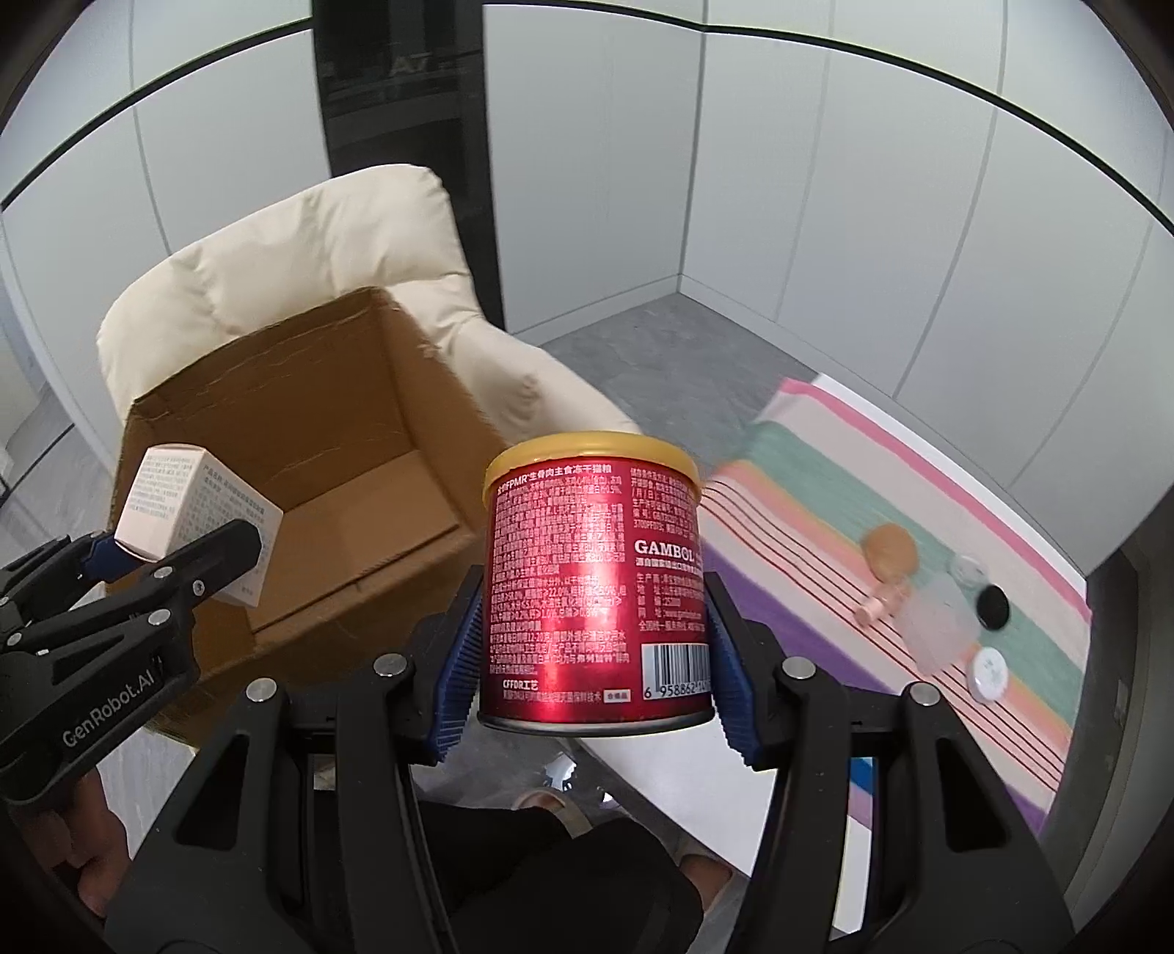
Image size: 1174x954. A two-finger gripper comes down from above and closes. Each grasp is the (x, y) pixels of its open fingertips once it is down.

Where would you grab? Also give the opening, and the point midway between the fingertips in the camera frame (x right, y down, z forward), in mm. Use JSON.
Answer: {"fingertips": [[857, 594], [881, 630]], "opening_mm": 43, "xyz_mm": [252, 135, 333]}

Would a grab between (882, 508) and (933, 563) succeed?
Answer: No

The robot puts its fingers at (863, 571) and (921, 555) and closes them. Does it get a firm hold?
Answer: Yes

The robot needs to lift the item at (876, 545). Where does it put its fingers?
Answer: [[864, 525], [915, 584]]

